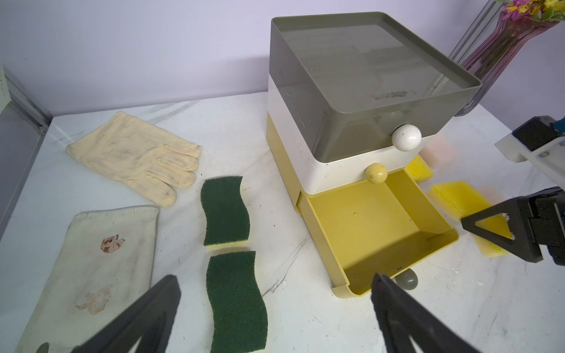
To look directly at the cream glove, should a person sharing the camera's viewpoint turn left or right?
Left.
If a label said the green-topped sponge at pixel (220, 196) is shorter than the cream glove, would the label be inaccurate?
No.
If a short strip of tape had to go all the way around its width, which is it more likely to reach around, the cream glove or the green-topped sponge?
The green-topped sponge.
Measured horizontally, which side edge of the photo is a shorter distance from the cream glove: left or right?
Left.
